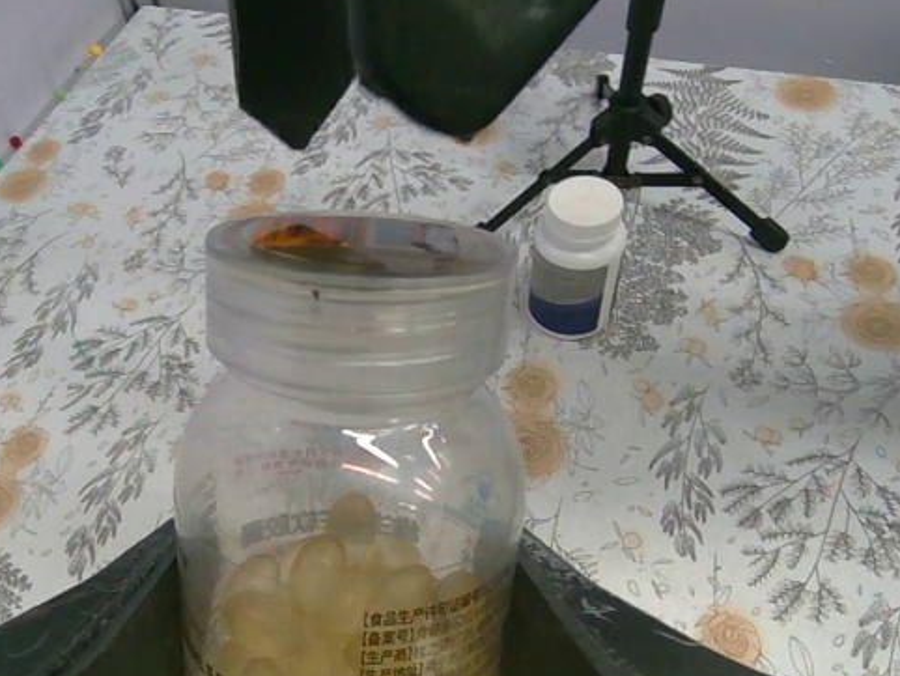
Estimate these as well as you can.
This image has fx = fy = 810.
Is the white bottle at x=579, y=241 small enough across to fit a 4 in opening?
yes
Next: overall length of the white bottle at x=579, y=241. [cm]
9.3 cm
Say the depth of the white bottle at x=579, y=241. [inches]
16.7 in
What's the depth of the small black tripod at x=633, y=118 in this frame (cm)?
48.8 cm
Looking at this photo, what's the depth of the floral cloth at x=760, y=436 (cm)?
43.4 cm
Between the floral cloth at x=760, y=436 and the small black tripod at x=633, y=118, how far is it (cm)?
20.7 cm
